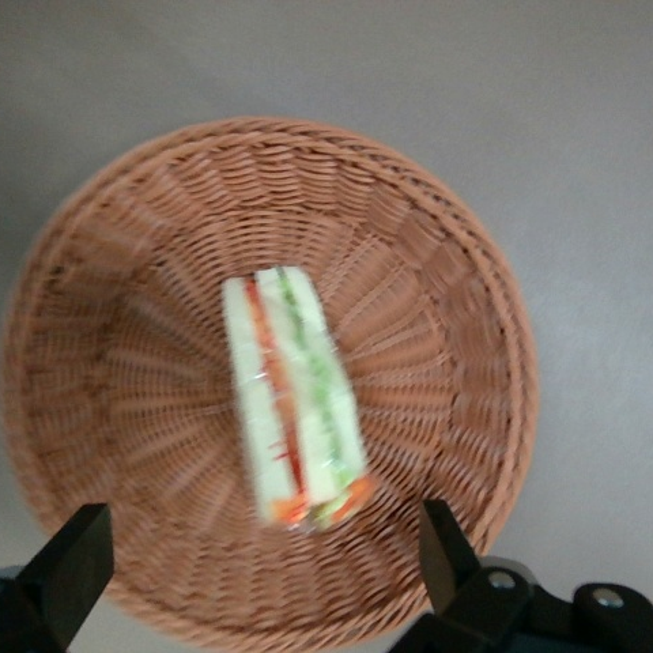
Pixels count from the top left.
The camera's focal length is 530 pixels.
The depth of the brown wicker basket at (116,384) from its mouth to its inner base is 4.5 centimetres.
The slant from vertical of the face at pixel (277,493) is 72°.
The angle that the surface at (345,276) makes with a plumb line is 89°.
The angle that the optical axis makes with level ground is 84°.
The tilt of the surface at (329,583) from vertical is 38°.
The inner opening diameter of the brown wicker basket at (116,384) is 27.2 centimetres.
